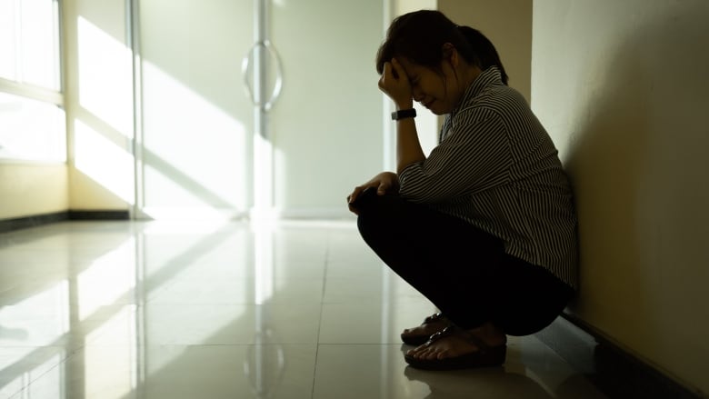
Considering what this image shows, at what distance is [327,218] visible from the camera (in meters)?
5.12

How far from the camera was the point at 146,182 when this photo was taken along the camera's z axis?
5.00 meters

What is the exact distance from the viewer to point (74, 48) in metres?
4.84

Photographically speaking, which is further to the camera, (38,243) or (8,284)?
(38,243)

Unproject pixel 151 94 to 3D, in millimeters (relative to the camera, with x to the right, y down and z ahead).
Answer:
(-1604, -825, 4980)

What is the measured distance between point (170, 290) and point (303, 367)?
1.02 m

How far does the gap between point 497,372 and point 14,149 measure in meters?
3.80

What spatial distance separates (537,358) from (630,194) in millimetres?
490

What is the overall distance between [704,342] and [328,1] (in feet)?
14.9

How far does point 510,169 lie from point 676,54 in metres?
0.39

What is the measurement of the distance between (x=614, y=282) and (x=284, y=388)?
66cm

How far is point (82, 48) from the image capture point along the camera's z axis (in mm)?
4848

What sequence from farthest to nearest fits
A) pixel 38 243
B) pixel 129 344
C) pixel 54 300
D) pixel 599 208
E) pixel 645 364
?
pixel 38 243, pixel 54 300, pixel 129 344, pixel 599 208, pixel 645 364

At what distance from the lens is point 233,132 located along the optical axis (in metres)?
5.03

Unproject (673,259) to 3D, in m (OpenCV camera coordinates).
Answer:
(0.48, 0.09, 0.96)

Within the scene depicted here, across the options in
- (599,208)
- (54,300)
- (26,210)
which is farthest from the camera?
(26,210)

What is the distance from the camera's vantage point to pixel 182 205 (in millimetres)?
5031

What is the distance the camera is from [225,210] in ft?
16.6

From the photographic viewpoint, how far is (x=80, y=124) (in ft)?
16.0

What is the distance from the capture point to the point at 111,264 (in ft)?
9.21

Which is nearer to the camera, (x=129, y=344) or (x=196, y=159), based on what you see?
(x=129, y=344)

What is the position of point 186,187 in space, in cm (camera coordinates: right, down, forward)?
(-134, -9, 503)

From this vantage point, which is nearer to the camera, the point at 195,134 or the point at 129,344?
the point at 129,344
